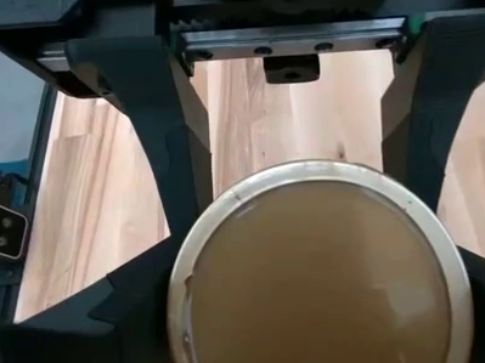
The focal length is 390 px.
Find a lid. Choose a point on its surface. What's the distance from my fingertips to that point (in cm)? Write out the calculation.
Where the fingertips would meet: pixel (308, 247), depth ≈ 10.9 cm
Lid: pixel (320, 305), depth ≈ 7.2 cm
Ahead = object depth - fingertip depth = 7.2 - 10.9 = -3.7 cm
Right of the fingertips ≈ -0.2 cm
Down from the fingertips ≈ 0.4 cm
Distance = √(ahead² + right² + down²) = √((-3.7)² + (-0.2)² + 0.4²) = 3.7 cm
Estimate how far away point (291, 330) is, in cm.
7.2
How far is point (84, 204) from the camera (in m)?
0.392
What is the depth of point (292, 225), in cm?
7.2
